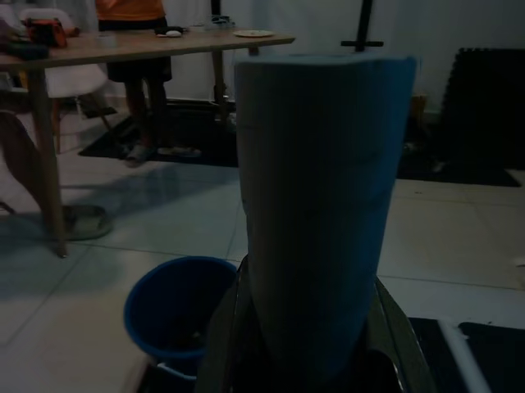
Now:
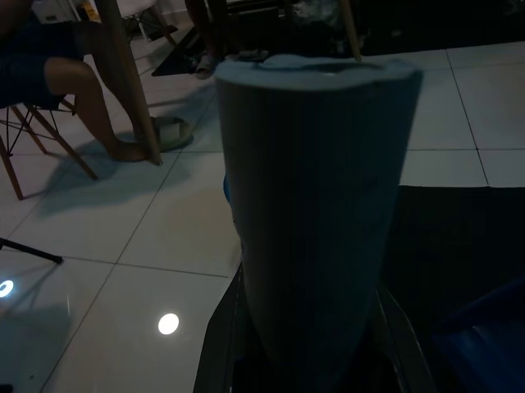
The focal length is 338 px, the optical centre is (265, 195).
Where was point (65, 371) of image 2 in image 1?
out of view
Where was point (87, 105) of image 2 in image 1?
out of view
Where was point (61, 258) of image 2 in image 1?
out of view
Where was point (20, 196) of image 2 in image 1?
out of view
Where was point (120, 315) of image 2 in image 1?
out of view
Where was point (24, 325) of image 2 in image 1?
out of view
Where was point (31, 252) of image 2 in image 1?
out of view
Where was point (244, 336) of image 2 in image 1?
on the gripper
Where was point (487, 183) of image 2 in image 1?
hidden
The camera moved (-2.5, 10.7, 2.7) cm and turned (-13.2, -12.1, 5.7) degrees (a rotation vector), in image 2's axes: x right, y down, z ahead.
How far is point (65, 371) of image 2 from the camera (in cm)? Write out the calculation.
Same point in image 1: out of view, so can't triangulate
Depth by eye ≈ 83.7 cm
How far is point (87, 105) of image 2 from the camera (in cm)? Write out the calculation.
Same point in image 1: out of view, so can't triangulate
Depth by eye ≈ 116.5 cm
